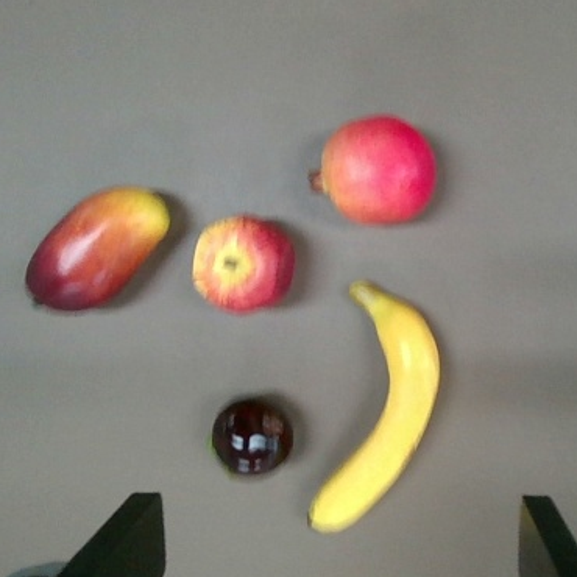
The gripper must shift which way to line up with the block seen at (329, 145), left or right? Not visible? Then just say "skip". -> skip
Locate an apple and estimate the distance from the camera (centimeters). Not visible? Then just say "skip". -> (244, 261), 41.0 centimetres
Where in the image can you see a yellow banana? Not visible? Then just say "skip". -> (387, 412)
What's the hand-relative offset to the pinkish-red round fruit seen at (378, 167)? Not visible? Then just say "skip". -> Right: 0.9 centimetres; up: 12.7 centimetres; forward: 23.7 centimetres.
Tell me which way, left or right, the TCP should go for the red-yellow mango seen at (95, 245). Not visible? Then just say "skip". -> Left.
